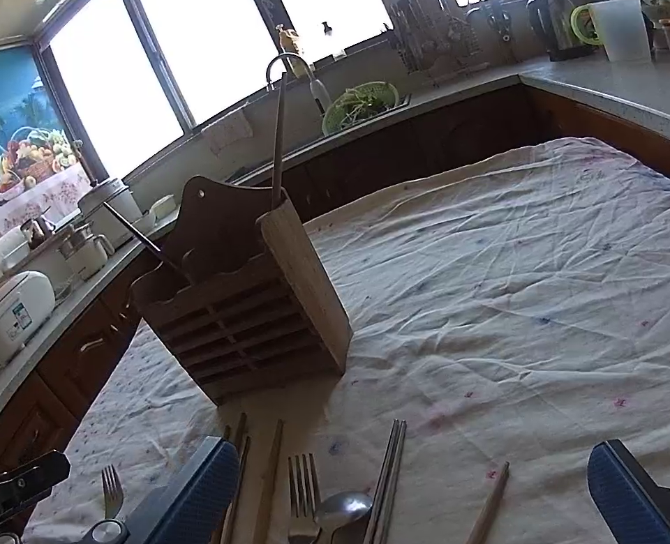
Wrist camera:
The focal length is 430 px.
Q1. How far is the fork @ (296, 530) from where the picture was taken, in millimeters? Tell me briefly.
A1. I'd estimate 223mm.

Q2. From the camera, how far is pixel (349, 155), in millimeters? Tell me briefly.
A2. 1312mm from the camera.

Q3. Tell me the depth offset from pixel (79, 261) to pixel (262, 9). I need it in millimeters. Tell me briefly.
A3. By about 249mm.

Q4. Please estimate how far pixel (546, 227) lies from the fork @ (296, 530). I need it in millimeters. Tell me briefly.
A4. Around 343mm, point to point.

